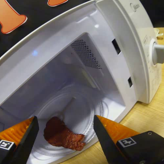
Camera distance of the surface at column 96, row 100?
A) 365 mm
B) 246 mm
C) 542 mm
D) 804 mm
B
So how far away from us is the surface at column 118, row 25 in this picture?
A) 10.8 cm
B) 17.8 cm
A
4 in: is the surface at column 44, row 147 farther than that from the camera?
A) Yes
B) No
A
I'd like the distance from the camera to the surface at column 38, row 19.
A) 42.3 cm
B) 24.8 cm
A
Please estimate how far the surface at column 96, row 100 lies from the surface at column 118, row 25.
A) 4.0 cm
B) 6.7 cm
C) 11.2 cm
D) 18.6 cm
D
